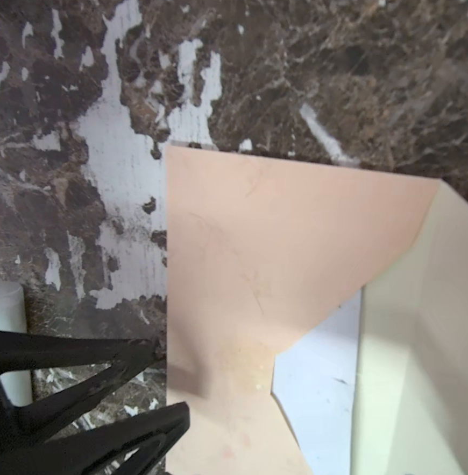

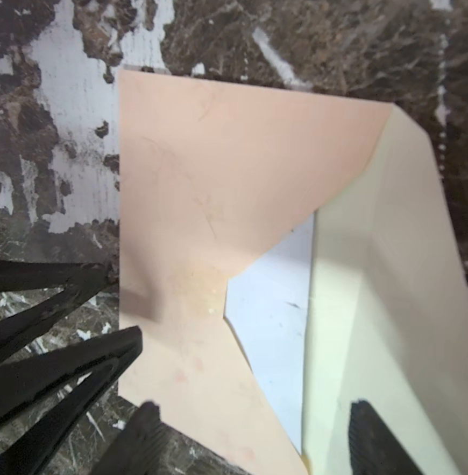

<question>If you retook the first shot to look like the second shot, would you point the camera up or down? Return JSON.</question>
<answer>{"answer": "down"}</answer>
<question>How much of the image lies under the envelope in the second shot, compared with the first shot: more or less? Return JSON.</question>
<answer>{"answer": "more"}</answer>
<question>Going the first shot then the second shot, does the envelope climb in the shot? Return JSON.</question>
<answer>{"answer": "yes"}</answer>
